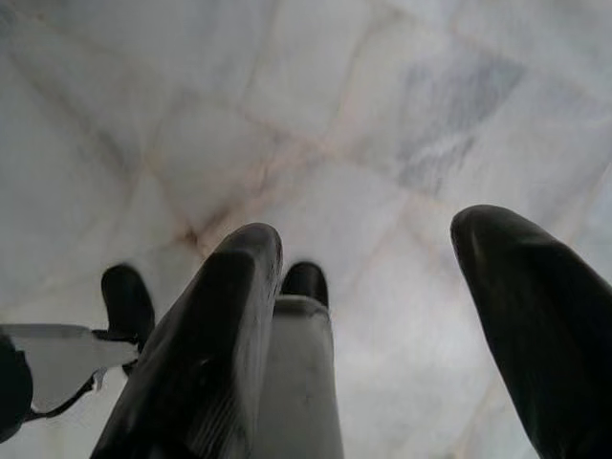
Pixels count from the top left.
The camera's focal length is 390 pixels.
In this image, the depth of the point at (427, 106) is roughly 61 centimetres.
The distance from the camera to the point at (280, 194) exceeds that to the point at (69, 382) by 23 centimetres.
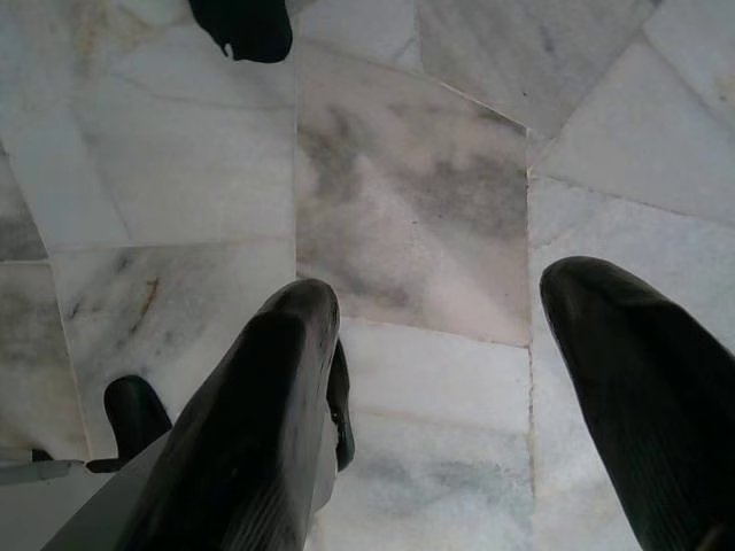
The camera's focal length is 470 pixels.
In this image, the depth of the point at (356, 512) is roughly 63 centimetres.
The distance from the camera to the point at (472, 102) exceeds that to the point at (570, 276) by 56 centimetres.
